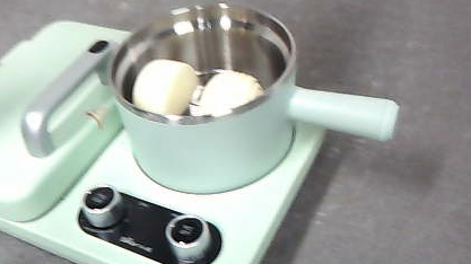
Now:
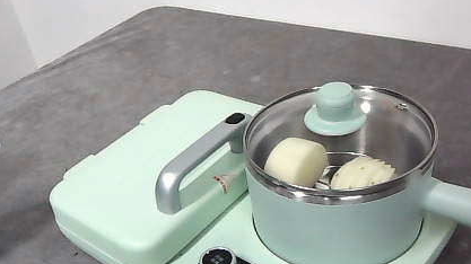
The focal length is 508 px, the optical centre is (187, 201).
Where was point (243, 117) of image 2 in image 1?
[107, 45]
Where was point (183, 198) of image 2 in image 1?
[55, 138]
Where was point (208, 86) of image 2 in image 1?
[73, 18]
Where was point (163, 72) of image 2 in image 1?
[23, 8]
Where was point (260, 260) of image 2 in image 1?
[143, 191]
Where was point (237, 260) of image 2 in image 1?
[120, 195]
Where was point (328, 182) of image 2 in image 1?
[199, 103]
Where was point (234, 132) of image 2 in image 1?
[100, 62]
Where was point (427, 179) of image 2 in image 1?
[290, 89]
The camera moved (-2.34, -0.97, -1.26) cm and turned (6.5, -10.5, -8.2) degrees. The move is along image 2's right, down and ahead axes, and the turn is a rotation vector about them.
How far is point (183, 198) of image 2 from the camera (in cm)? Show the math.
In image 1: (55, 138)
Lens distortion: small
Without the rotation = (55, 138) rotated by (-6.5, 10.5, 8.2) degrees = (157, 186)
Parallax in x = 157 − 183 = -26 px
Pixels from centre = 157 − 187 = -30 px
Depth = (focal length × move right − pixels from centre × move ahead) ÷ parallax = (508 × (-2.34) − (-30) × (-1.26)) ÷ (-26) = (-1188.72 − 37.8) ÷ (-26) = -1226.52 ÷ (-26) = 47.2 cm
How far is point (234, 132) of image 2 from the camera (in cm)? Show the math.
In image 1: (100, 62)
Lens distortion: small
Without the rotation = (100, 62) rotated by (-6.5, 10.5, 8.2) degrees = (211, 119)
Parallax in x = 211 − 234 = -23 px
Pixels from centre = 211 − 187 = 24 px
Depth = (focal length × move right − pixels from centre × move ahead) ÷ parallax = (508 × (-2.34) − 24 × (-1.26)) ÷ (-23) = (-1188.72 − (-30.24)) ÷ (-23) = -1158.48 ÷ (-23) = 50.4 cm
